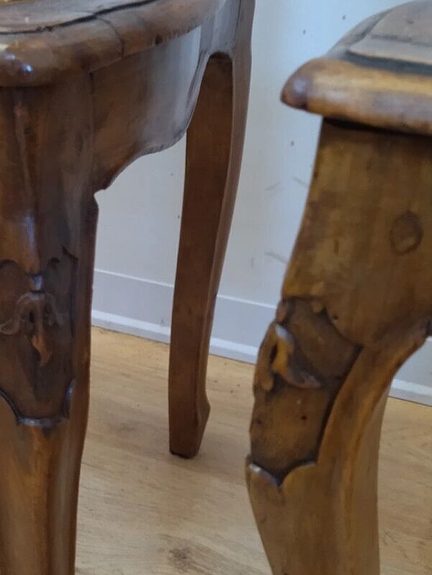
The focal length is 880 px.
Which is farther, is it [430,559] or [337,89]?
[430,559]

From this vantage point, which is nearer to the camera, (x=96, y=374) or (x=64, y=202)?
(x=64, y=202)

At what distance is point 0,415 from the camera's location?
19.5 inches

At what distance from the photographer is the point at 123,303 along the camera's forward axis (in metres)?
1.32

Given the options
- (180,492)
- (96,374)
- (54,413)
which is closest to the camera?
(54,413)

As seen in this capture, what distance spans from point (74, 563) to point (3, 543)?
61mm

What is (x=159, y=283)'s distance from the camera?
4.20 ft

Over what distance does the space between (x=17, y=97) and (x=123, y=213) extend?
32.9 inches

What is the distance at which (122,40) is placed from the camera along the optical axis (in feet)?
1.55

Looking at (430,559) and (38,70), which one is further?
(430,559)

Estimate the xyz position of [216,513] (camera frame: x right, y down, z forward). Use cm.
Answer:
(0, 25, 96)

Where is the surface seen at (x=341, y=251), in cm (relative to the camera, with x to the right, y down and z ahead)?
(5, -1, 37)

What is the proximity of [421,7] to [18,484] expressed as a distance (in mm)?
349

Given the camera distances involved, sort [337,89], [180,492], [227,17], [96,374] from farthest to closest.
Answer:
[96,374] → [180,492] → [227,17] → [337,89]

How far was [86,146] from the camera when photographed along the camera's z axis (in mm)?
486

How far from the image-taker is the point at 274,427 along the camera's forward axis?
410 mm

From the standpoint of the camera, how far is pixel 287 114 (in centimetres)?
113

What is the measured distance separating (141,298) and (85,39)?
87 cm

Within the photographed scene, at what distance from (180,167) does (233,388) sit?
0.31 metres

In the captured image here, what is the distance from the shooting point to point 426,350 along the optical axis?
1166 mm

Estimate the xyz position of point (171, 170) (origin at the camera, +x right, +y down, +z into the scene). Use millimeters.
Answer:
(-61, -156, 1204)

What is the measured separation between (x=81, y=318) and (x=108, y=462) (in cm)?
57

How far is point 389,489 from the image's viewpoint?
1013 mm
